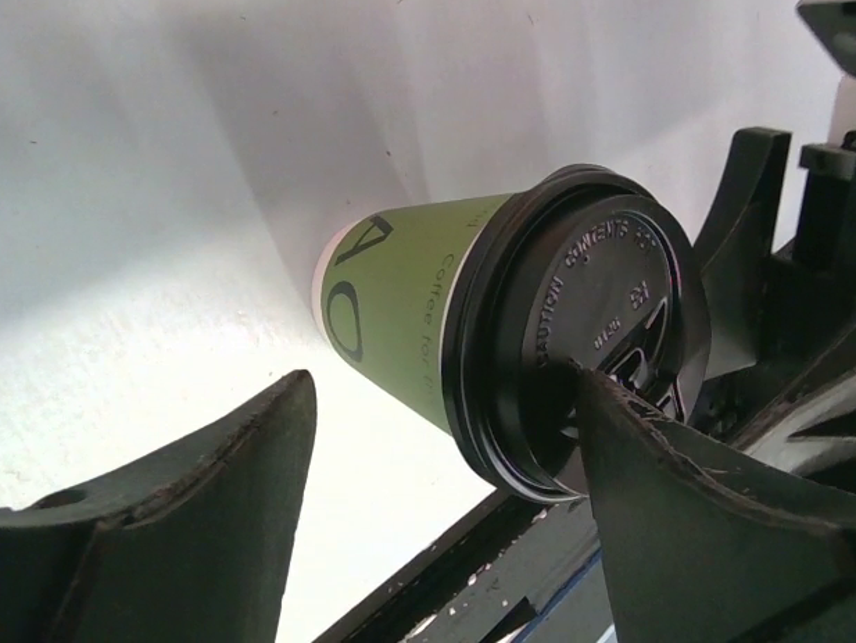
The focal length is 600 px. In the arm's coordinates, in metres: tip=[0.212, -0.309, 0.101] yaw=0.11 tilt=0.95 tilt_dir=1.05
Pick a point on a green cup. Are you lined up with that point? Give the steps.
Green cup: at (490, 292)
Going straight down, the gripper lands at: (444, 383)
Error right in the image ≈ 0.002 m
Error up in the image ≈ 0.024 m
Image right, in the arm's axes = (cos(yaw), sin(yaw)) = (cos(0.11), sin(0.11)) = (0.994, 0.110)
Image up, in the arm's axes = (-sin(yaw), cos(yaw)) = (-0.110, 0.994)
Move = error right × image right + error up × image up = 0.002 × (0.994, 0.110) + 0.024 × (-0.110, 0.994) = (-0.001, 0.024) m
New position = tip + move = (0.212, -0.309) + (-0.001, 0.024) = (0.211, -0.285) m
Length of the move = √((-0.001)² + 0.024²) = 0.024 m
Lined up (within 0.02 m)? 0.024 ≥ 0.02, so no
